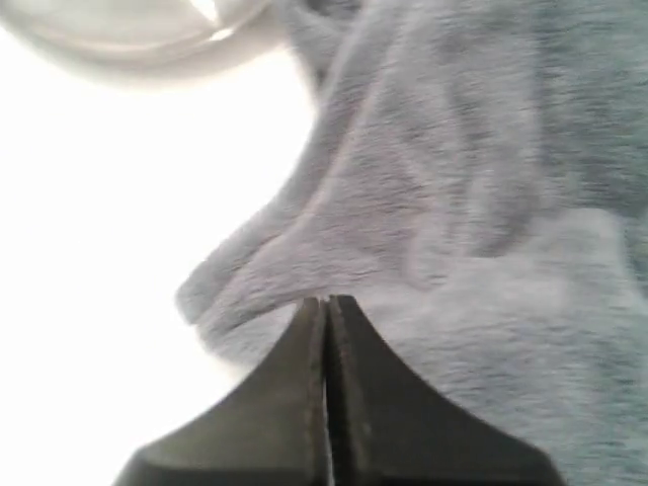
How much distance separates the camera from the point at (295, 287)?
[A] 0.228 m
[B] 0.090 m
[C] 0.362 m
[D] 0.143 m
A
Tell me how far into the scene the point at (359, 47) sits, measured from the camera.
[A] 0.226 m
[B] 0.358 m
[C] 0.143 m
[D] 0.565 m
A
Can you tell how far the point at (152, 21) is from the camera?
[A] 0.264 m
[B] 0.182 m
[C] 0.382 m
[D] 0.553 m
A
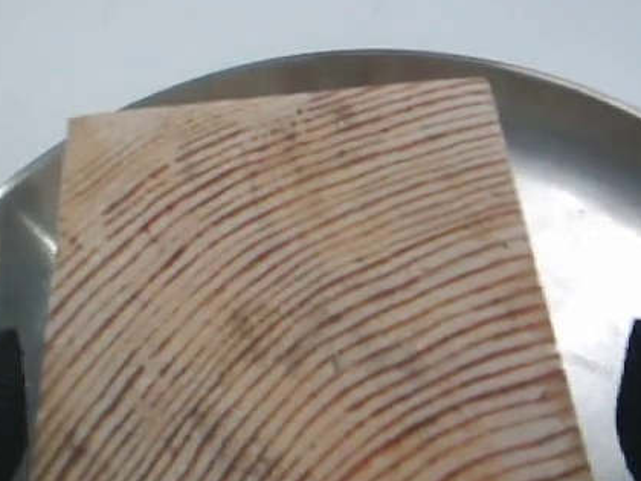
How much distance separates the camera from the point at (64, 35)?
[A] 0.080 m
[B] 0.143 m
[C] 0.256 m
C
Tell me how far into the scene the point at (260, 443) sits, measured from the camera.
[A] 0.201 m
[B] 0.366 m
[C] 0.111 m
C
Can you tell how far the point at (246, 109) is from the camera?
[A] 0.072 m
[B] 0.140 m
B
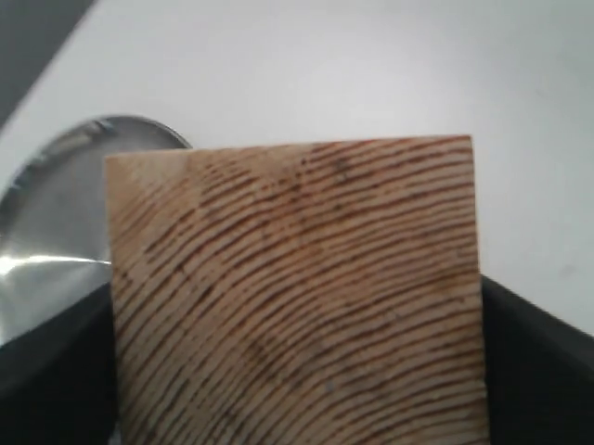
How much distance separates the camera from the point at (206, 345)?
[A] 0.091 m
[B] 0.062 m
A
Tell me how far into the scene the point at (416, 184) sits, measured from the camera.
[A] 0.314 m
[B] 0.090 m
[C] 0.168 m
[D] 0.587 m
B
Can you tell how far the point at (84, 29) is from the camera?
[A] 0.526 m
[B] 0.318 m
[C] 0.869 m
A
